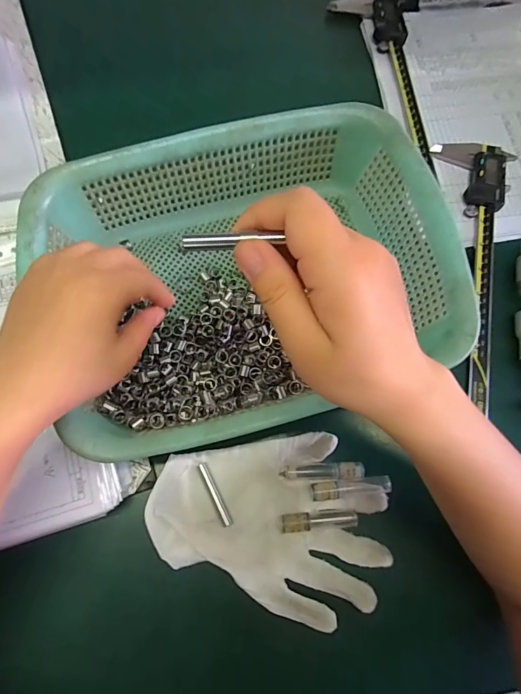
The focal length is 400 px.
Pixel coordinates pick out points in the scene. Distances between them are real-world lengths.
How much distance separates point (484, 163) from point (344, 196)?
0.142 metres

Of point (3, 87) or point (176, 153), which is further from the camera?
point (3, 87)

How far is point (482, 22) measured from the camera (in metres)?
0.441

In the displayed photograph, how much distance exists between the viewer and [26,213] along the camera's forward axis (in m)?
0.284

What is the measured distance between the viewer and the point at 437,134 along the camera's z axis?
1.317 feet

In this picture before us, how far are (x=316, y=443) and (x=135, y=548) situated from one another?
0.178 meters

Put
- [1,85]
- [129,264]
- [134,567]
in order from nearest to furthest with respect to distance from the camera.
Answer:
[129,264] → [134,567] → [1,85]

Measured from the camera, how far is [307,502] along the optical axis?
0.308m

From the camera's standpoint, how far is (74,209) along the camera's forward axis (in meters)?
0.313

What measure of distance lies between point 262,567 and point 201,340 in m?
0.178

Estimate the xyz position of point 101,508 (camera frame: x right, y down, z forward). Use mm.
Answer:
(-114, 117, 286)

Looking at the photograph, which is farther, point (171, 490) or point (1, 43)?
point (1, 43)

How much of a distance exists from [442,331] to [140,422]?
224 mm

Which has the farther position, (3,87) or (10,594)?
(3,87)

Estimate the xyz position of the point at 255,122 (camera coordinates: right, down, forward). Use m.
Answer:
(-0.004, -0.172, 0.304)

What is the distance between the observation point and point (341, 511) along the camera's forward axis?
0.301 metres

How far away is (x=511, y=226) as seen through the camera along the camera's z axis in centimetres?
37.8

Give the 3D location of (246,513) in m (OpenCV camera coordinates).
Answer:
(-0.011, 0.127, 0.302)

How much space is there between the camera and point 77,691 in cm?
28.7

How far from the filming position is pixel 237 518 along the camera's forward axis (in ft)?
0.988

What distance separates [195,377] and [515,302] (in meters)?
0.289

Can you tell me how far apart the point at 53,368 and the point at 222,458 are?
15.2 centimetres

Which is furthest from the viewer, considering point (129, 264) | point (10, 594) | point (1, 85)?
point (1, 85)
